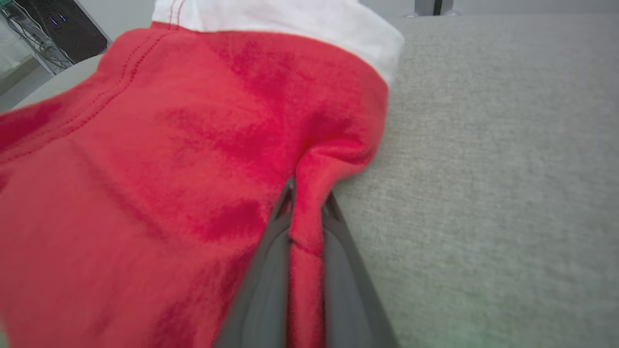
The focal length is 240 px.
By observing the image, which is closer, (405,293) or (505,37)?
(405,293)

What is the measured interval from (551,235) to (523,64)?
0.351 feet

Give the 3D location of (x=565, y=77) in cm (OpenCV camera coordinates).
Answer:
(13.4, -4.8, 11.6)

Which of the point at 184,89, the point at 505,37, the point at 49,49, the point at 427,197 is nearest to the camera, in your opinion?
the point at 427,197

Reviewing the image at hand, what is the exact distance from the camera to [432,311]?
7.0 cm

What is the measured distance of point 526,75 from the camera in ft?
0.403

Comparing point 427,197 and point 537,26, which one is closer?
point 427,197

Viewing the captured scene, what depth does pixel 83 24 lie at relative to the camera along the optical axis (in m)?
1.317

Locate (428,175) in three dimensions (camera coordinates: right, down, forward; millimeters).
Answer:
(50, 2, 97)

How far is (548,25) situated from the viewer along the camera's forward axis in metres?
0.155

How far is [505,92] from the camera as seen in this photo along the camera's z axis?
0.385 ft

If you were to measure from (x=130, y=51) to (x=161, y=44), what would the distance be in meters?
0.016

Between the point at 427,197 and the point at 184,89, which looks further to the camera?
the point at 184,89

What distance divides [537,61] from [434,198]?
0.116m

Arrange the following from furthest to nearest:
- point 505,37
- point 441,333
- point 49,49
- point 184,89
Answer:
point 49,49, point 505,37, point 184,89, point 441,333

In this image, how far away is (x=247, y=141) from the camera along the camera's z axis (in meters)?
0.102

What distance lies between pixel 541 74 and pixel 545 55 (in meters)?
0.024

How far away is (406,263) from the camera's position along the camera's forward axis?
80 millimetres

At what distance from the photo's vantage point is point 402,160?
10.4cm

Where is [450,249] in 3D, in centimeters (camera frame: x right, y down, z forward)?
(4.8, 2.7, 7.9)

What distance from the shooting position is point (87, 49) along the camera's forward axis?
1389 millimetres

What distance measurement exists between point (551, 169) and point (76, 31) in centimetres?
206.1
